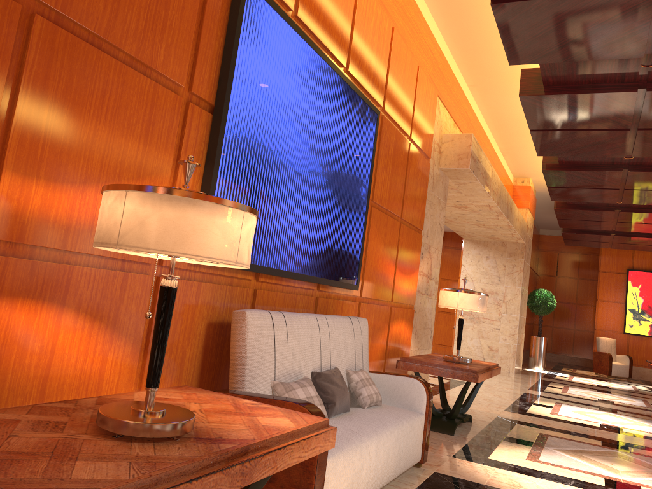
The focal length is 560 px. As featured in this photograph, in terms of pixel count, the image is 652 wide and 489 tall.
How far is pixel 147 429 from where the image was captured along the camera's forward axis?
4.86 feet

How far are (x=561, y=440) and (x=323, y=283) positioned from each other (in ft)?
10.5

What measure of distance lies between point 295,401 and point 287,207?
1.25 m

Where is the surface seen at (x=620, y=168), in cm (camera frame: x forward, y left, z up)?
(779, -407, 74)

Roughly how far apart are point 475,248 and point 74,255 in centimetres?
1122

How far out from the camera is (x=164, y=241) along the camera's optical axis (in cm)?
145

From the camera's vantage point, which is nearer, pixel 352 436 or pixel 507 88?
pixel 352 436

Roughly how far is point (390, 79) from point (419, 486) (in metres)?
3.21

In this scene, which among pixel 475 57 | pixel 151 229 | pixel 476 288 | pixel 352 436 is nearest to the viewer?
pixel 151 229

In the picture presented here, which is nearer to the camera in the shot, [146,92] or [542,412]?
[146,92]

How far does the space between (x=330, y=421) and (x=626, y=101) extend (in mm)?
4385

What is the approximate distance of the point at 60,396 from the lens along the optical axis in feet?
6.66

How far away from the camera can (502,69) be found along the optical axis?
7.16 meters

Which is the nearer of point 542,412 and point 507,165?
point 542,412

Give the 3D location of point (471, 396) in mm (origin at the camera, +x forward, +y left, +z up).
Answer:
(5586, -1440, -1733)

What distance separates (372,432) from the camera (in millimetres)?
2982

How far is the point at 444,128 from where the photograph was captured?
6833 millimetres

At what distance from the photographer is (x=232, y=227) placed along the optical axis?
5.08ft

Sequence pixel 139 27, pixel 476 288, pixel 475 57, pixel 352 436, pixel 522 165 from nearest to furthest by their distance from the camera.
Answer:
pixel 139 27, pixel 352 436, pixel 475 57, pixel 522 165, pixel 476 288

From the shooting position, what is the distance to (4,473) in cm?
115

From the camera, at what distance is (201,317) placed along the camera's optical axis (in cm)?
274

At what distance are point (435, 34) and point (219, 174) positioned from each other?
14.2 feet

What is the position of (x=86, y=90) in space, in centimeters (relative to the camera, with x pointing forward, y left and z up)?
(206, 87, 48)
